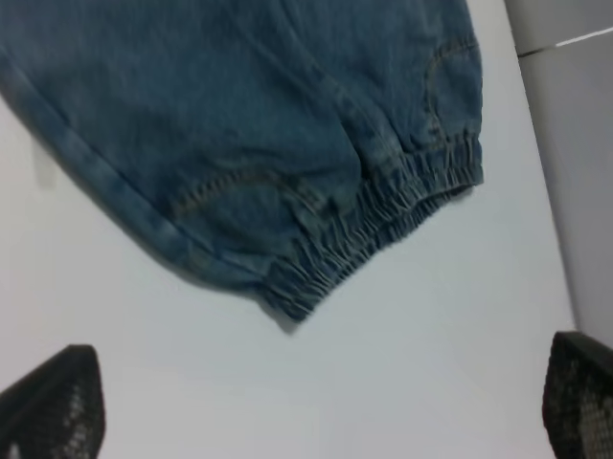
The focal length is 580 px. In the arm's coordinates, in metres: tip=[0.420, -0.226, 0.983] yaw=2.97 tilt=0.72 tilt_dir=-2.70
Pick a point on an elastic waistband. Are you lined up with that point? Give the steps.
Elastic waistband: pixel (383, 229)
Spot straight below the gripper: (30, 281)
Gap right in the picture: about 0.248 m
Gap up in the picture: about 0.028 m
Picture right, in the arm's axes = (cos(yaw), sin(yaw)) = (cos(2.97), sin(2.97)) = (-0.985, 0.171)
Picture up, in the arm's axes = (-sin(yaw), cos(yaw)) = (-0.171, -0.985)
Move = gap right * picture right + gap up * picture up = 0.248 * (-0.985, 0.171) + 0.028 * (-0.171, -0.985) = (-0.249, 0.015) m
Target = tip + move = (0.420, -0.226) + (-0.249, 0.015) = (0.171, -0.211) m
Distance to move = sqrt((-0.249)^2 + 0.015^2) = 0.249 m
Lined up (within 0.02 m)? 0.249 >= 0.02, so no
